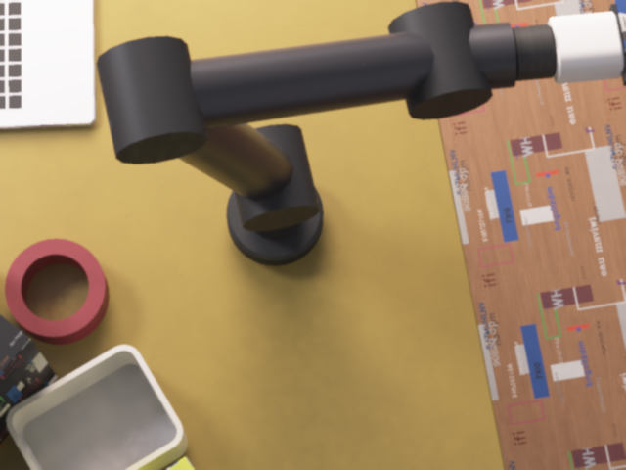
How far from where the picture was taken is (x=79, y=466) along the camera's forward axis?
2277 mm

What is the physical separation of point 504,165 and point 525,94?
11.9cm

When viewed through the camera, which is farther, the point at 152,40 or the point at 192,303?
the point at 192,303

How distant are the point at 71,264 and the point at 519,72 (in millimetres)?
616

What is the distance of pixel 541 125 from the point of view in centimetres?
313.2

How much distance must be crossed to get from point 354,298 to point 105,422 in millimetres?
313

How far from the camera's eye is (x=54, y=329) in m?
2.27

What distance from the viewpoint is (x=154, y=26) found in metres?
2.40

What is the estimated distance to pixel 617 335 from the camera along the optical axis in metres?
3.05

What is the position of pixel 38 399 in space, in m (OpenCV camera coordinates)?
(-0.297, 0.178, 2.219)

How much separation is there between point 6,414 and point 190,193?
339 millimetres

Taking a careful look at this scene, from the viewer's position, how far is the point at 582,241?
3088 mm

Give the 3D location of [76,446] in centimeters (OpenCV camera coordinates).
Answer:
(-26.3, 23.5, 228.3)

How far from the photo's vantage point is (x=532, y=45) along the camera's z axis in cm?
198.0

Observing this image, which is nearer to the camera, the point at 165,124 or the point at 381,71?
the point at 165,124

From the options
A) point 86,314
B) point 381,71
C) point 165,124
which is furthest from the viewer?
point 86,314

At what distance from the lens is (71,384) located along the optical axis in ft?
7.35
